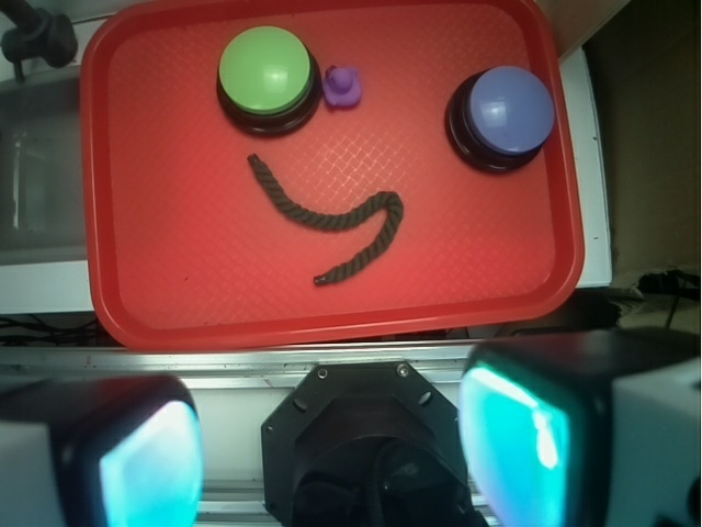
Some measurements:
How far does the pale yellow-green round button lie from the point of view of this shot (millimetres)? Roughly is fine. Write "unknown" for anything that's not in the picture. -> Approximately 266 millimetres.
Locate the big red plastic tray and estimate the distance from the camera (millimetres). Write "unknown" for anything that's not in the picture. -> (153, 275), 293 millimetres
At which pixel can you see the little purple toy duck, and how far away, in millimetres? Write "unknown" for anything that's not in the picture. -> (343, 86), 280 millimetres
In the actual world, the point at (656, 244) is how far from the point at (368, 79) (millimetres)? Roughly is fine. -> Approximately 274 millimetres.
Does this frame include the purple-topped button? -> Yes.
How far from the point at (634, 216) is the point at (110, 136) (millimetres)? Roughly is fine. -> Approximately 453 millimetres.
